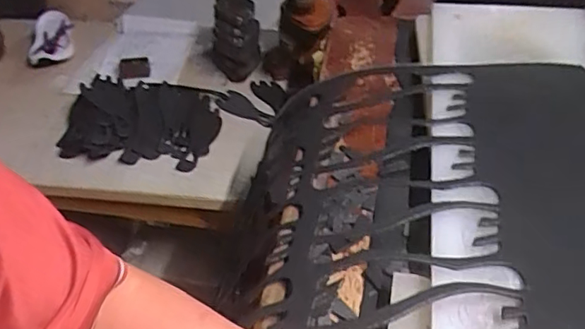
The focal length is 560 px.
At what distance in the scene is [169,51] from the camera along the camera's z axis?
4.565ft

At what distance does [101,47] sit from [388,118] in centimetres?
88.3

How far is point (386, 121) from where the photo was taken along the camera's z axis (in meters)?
0.75

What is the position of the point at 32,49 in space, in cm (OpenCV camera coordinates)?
(-63.8, -28.1, 137.6)

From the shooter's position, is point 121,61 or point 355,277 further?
point 121,61

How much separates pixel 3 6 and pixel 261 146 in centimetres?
98.2

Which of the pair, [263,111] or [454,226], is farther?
[263,111]

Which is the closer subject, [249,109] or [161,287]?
[161,287]

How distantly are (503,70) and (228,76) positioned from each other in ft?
2.15

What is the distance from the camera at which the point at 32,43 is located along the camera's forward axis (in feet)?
4.65

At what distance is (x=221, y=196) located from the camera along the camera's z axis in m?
0.95

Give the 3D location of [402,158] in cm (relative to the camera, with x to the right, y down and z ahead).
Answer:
(13.3, -0.7, 67.8)

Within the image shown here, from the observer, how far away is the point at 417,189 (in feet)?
1.99

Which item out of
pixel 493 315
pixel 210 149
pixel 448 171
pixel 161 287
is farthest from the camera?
pixel 210 149

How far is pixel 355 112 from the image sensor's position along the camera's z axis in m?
0.76

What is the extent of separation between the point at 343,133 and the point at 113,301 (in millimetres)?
449

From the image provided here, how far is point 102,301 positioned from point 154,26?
114.6 centimetres

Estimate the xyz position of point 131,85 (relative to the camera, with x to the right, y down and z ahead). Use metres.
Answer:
(-0.348, -0.171, 1.210)

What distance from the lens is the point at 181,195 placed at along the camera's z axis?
3.230 feet

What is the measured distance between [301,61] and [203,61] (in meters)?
0.26

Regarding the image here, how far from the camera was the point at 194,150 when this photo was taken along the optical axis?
1060mm

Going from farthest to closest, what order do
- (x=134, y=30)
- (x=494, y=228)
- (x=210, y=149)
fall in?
(x=134, y=30), (x=210, y=149), (x=494, y=228)

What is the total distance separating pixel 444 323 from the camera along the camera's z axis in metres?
0.47
